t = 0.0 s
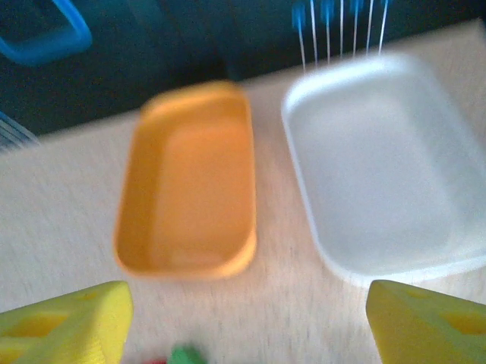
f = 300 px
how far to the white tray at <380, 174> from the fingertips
30.4 cm
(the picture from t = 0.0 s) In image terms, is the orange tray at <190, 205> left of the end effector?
yes
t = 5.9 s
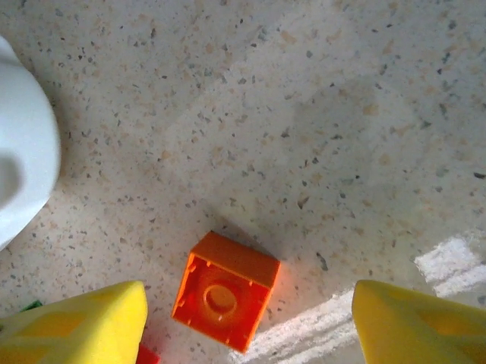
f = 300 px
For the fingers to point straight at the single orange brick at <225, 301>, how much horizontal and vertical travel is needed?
left by 0.8 cm, down by 1.6 cm
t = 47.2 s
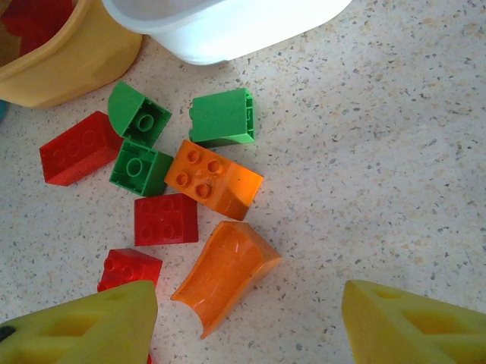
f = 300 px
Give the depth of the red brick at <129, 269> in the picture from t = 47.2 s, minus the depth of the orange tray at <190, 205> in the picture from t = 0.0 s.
-20.6 cm
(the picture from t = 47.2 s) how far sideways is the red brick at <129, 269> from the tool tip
left by 7.5 cm
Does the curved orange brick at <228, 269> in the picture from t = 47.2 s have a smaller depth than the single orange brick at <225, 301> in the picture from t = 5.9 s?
no
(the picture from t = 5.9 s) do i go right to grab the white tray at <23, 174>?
no
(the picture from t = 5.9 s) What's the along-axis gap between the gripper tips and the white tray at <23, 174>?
2.7 cm
